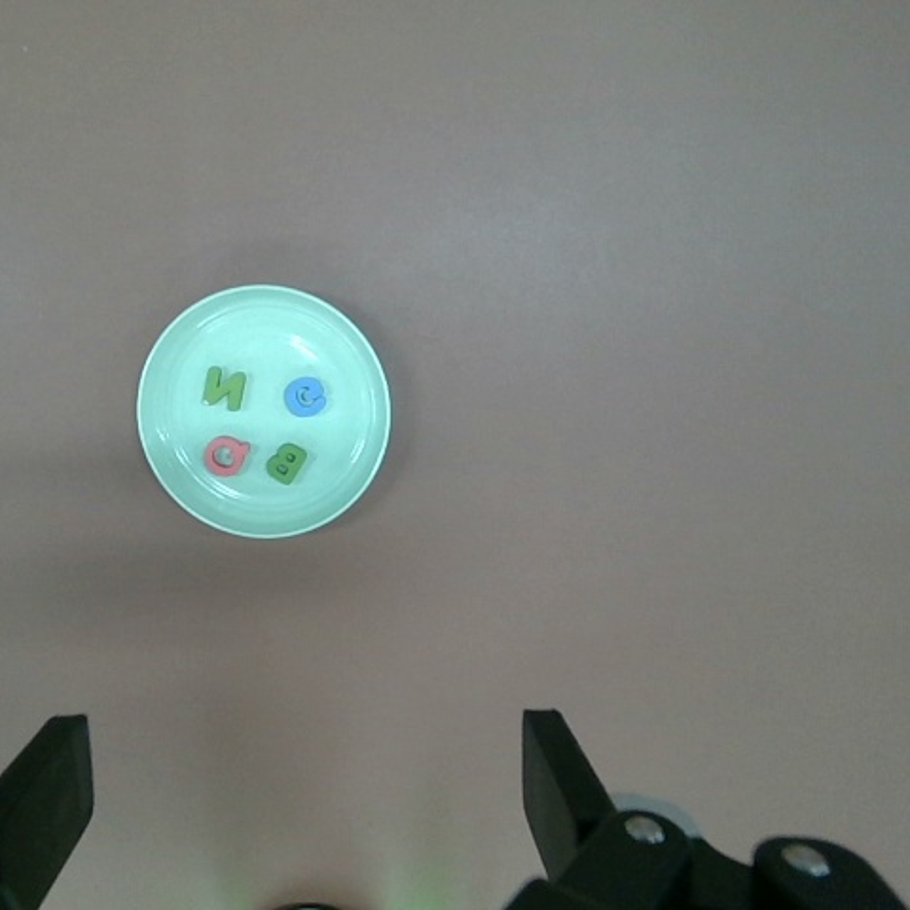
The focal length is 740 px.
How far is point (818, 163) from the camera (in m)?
0.551
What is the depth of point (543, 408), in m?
0.589
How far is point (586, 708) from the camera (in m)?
0.631
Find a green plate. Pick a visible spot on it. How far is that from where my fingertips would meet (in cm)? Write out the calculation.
Where the fingertips would meet: at (306, 725), depth ≈ 16.4 cm
Green plate: at (264, 389), depth ≈ 59.1 cm
Ahead = object depth - fingertip depth = 59.1 - 16.4 = 42.7 cm
Right of the fingertips ≈ -6.2 cm
Down from the fingertips ≈ -11.5 cm
Straight-line distance = sqrt(ahead^2 + right^2 + down^2) = sqrt(42.7^2 + (-6.2)^2 + (-11.5)^2) = 44.7 cm
